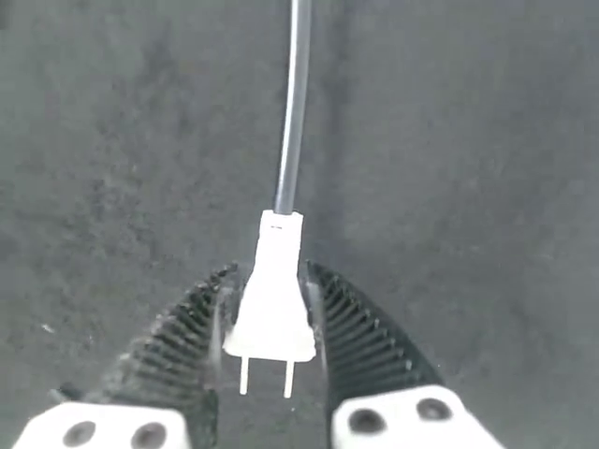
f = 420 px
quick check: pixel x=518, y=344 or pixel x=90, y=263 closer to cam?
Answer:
pixel x=90, y=263
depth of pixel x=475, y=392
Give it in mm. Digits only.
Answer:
169
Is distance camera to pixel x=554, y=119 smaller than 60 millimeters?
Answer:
no
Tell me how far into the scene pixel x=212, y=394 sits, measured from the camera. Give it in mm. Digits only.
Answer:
88
